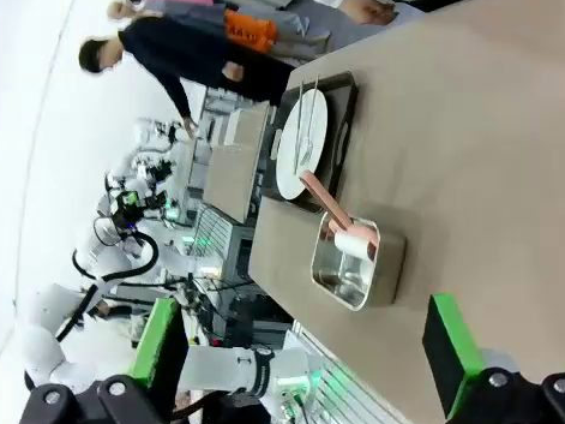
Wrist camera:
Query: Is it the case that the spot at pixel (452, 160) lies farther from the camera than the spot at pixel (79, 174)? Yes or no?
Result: No
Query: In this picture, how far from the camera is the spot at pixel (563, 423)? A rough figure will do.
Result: 8 cm
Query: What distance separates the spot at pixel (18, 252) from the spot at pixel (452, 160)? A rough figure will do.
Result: 496 cm
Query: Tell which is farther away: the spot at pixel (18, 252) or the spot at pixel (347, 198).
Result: The spot at pixel (18, 252)
